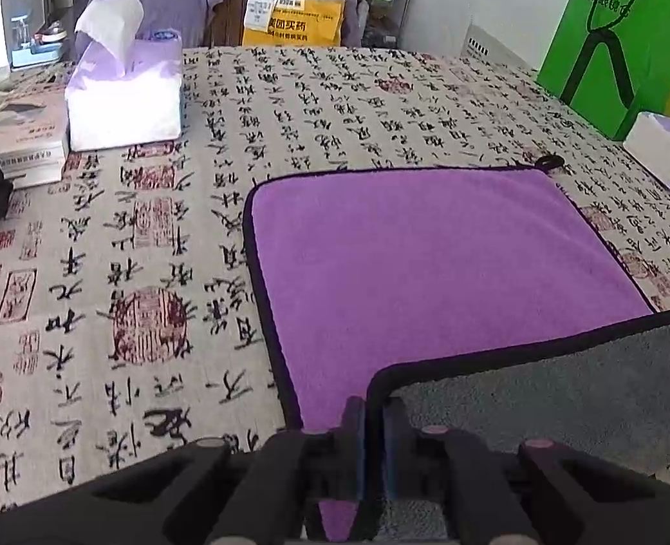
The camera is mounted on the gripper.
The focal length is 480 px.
Of the spot at column 327, row 299 and the spot at column 40, row 188, the lower depth value goes to the spot at column 327, row 299.
Of the spot at column 449, row 273 and the spot at column 212, row 162, the lower depth value goes to the spot at column 449, row 273.
Of the spot at column 18, row 66 and the spot at column 269, row 206, the lower depth value goes to the spot at column 269, row 206.
The Euclidean distance from the spot at column 269, row 206 to the spot at column 40, row 188 measures 7.7 in.
From the viewpoint of this photo, the spot at column 384, row 207 is 14.2 in away.
